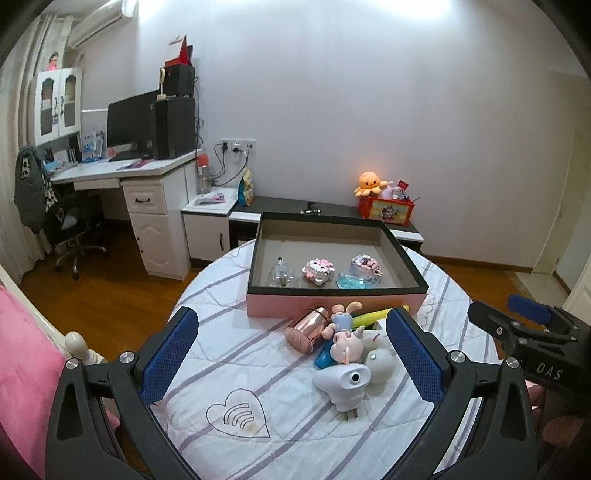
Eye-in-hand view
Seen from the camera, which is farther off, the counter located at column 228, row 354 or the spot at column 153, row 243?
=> the spot at column 153, row 243
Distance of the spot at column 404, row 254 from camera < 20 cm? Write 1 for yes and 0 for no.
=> 0
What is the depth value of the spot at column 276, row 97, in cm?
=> 120.3 cm
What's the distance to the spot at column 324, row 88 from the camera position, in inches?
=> 45.4 in
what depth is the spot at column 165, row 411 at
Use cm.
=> 18.2 cm
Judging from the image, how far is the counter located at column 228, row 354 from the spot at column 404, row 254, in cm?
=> 34.2 cm
